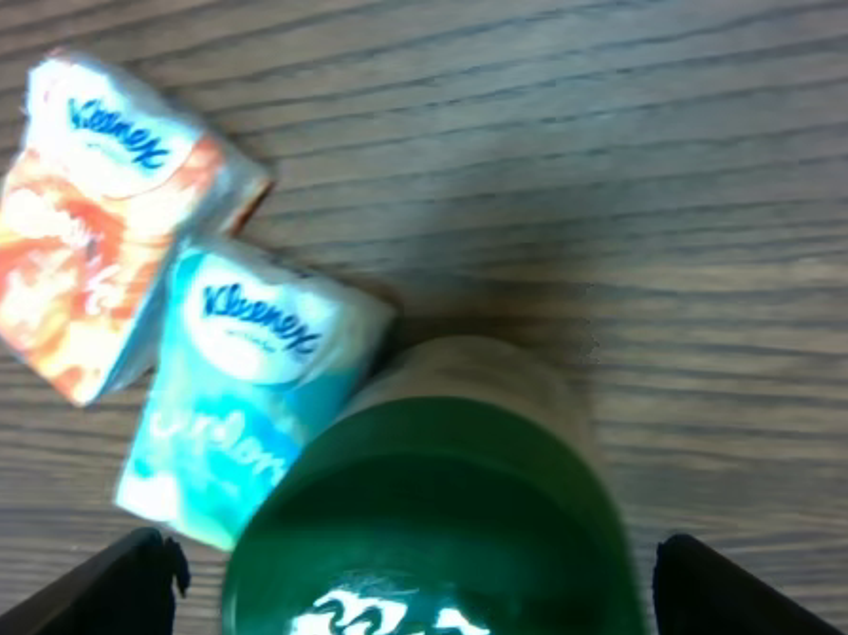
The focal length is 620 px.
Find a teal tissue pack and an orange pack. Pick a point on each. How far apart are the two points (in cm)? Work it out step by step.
Teal tissue pack: at (272, 338), depth ~ 14.2 cm
Orange pack: at (128, 181), depth ~ 13.9 cm
Offset in the image plane ~ 4.8 cm
Depth offset = 14.2 - 13.9 = 0.3 cm
Total distance = sqrt(offset in the image plane**2 + depth offset**2) = sqrt(4.8**2 + 0.3**2) = 4.8 cm
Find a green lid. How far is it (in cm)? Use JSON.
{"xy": [427, 567], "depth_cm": 8.5}
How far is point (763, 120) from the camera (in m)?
0.148
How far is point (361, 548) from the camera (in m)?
0.086
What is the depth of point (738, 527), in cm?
16.7
